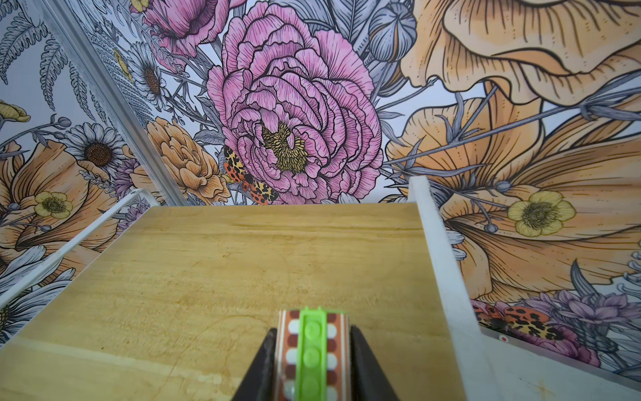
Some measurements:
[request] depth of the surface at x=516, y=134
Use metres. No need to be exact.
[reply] 0.24 metres
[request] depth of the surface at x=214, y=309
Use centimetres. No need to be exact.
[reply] 15 centimetres
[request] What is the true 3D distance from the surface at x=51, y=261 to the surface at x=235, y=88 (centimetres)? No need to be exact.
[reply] 33 centimetres
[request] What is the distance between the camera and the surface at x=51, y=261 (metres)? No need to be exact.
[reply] 0.18 metres
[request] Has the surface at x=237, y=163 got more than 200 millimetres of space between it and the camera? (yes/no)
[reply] yes
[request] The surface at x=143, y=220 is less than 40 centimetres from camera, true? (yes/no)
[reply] yes
